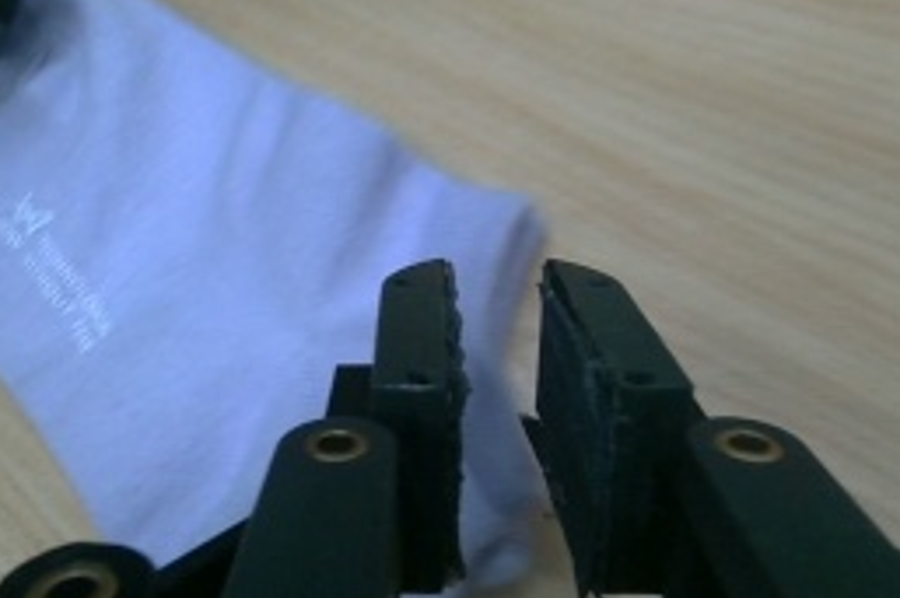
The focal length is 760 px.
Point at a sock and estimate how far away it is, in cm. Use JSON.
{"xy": [155, 215], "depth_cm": 16.0}
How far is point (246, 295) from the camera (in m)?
0.138
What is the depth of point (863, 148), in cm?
14.5
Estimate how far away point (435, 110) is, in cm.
16.7
